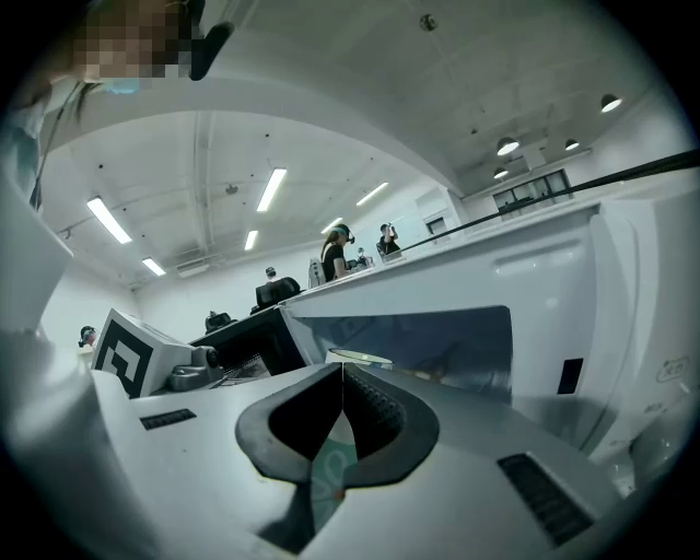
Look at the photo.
Prompt: Quick one: how much further out is the point at (x=451, y=144) than the point at (x=255, y=372), in cm? Round it. Spell it out.
Response: two hundred fifty-two centimetres

Prompt: If I'm looking through this camera, how far away is the point at (x=243, y=150), in cm? Round it. Spell it out.
Response: two hundred one centimetres

Prompt: What's the camera's distance to the point at (x=236, y=260), in cm? Round it. Spell it out.
Response: four hundred fifty-one centimetres

Prompt: How far is the point at (x=260, y=208) from where the picture was taken, in cm? Round it. Spell it out.
Response: two hundred eighty centimetres

